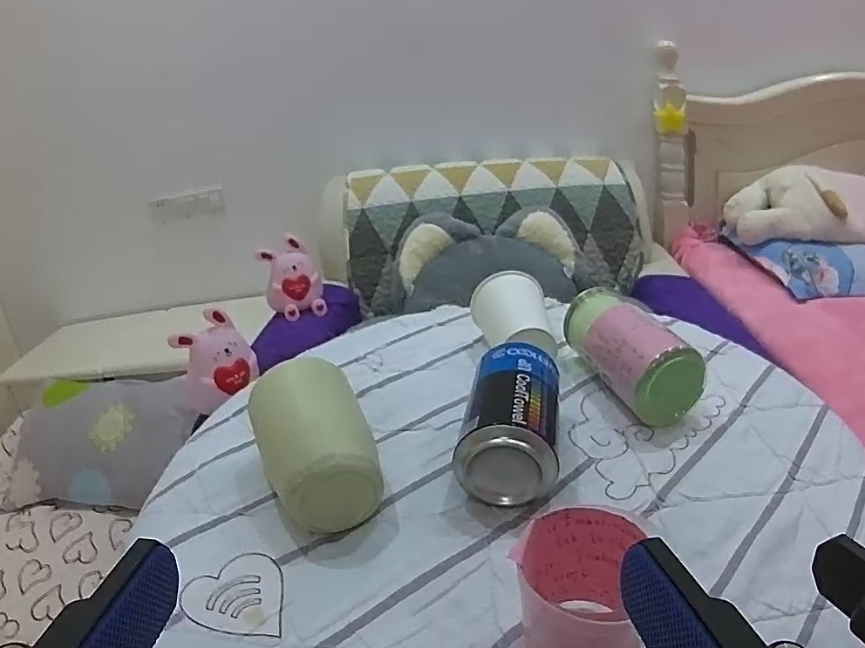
Lowering the maximum range of a depth filter until one of the pale green cup seen at <312, 434> or the white paper cup seen at <506, 304> is dropped, which goes first?

The white paper cup.

To push the pale green cup seen at <312, 434> closer to the white paper cup seen at <506, 304>, which way in the camera image should the gripper shove it, right or left?

Right.

In image pixels, stepping by dx = x of the pink cup seen at <579, 635> minus x of the pale green cup seen at <312, 434> moves you which way, right or left?

Right.

Which of the pink cup seen at <579, 635> or the pale green cup seen at <312, 434> has the larger y coordinate if y increases downward in the image?

The pink cup.

In image coordinates where y increases downward, which object has the smaller y value: the pink cup seen at <579, 635> or the pale green cup seen at <312, 434>?

The pale green cup.

